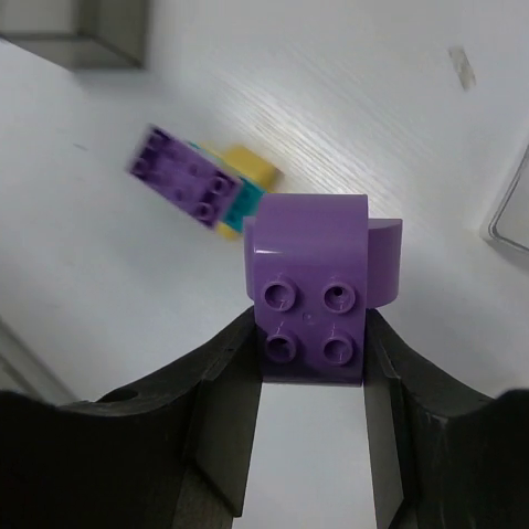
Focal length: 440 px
Q: How much jaw opening does the purple brick near <171, 167> require? Report lengths in centimeters. A rough figure will do.
A: Around 3 cm.
Q: What depth would a depth sensor at the camera report for the purple brick near <171, 167>? Report lengths in centimeters. A rough figure will do.
A: Around 24 cm.
